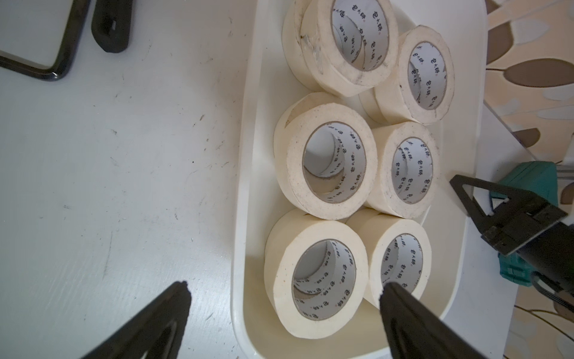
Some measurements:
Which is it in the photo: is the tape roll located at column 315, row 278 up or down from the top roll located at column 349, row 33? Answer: down
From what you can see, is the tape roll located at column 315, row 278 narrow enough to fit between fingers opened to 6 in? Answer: yes
